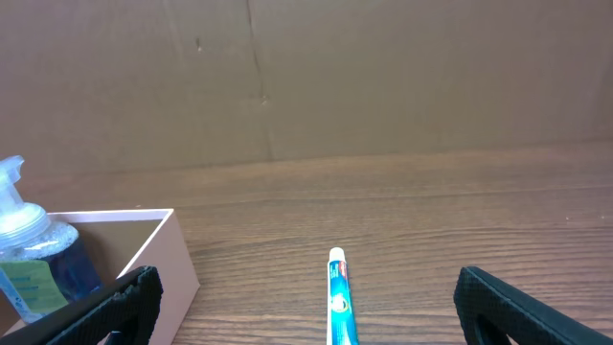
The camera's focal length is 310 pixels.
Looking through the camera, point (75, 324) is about 6.3 cm away.
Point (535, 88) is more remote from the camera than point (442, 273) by 22.3 cm.
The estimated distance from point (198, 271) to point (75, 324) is 33.2 cm.
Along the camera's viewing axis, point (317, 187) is 53.0 cm out.
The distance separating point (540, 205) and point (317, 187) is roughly 32.1 cm.
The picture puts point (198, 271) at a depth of 37.2 cm.
